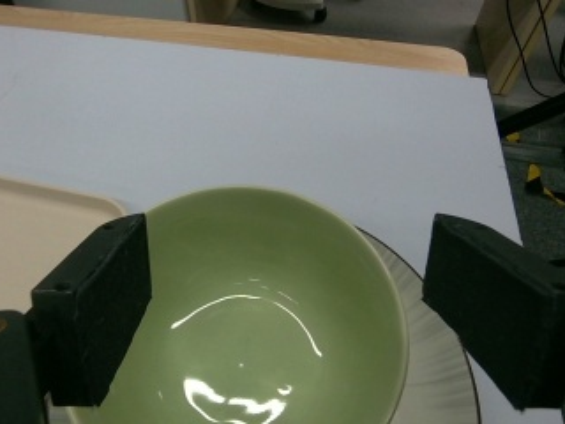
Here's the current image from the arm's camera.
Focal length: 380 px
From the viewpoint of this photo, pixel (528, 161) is 1.31 meters away.
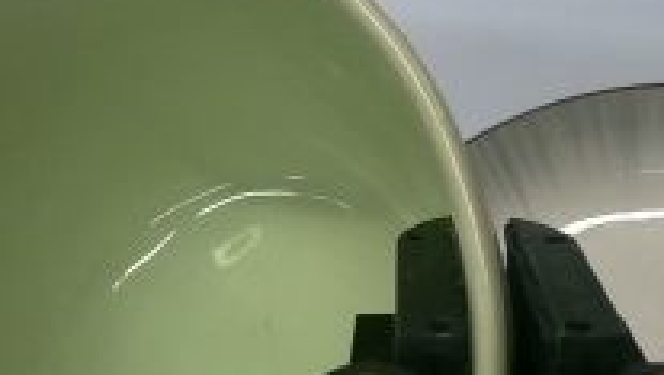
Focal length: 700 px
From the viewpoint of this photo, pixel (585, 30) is 0.23 meters away.
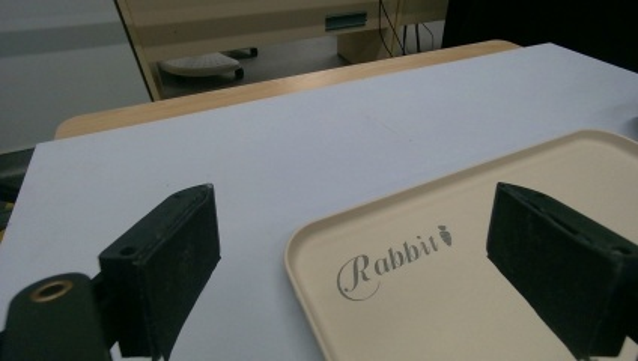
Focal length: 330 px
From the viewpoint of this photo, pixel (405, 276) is 0.23 meters away.
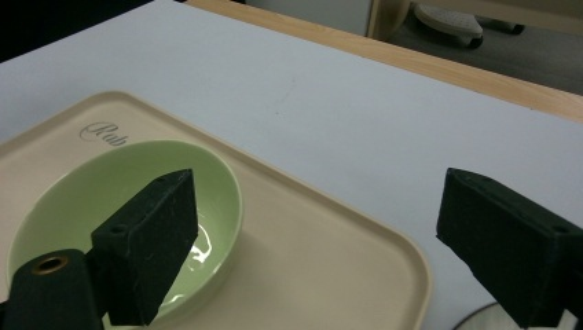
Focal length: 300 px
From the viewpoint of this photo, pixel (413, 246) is 0.20 meters away.
